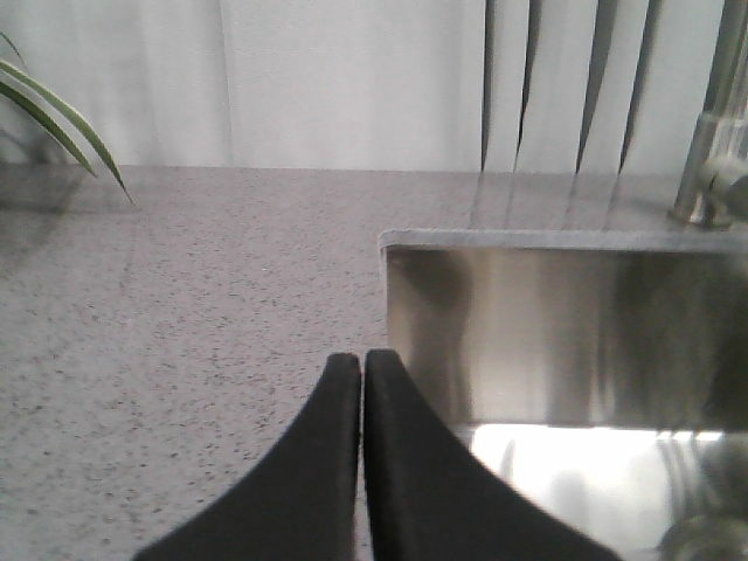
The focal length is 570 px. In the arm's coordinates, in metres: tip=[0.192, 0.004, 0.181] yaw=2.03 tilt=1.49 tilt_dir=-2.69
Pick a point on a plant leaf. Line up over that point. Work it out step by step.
Plant leaf: pixel (68, 111)
Where the gripper would land: (362, 401)
Error right in the picture ≈ -0.218 m
Error up in the picture ≈ 0.354 m
Picture right, in the arm's axes = (cos(yaw), sin(yaw)) = (cos(2.03), sin(2.03)) = (-0.443, 0.896)
Picture up, in the arm's axes = (-sin(yaw), cos(yaw)) = (-0.896, -0.443)
Move = error right × picture right + error up × picture up = -0.218 × (-0.443, 0.896) + 0.354 × (-0.896, -0.443) = (-0.221, -0.352) m
Goal = tip + move = (0.192, 0.004) + (-0.221, -0.352) = (-0.029, -0.348) m
Distance to move = √((-0.221)² + (-0.352)²) = 0.416 m
Lined up before moving (within 0.02 m)? 0.416 ≥ 0.02, so no
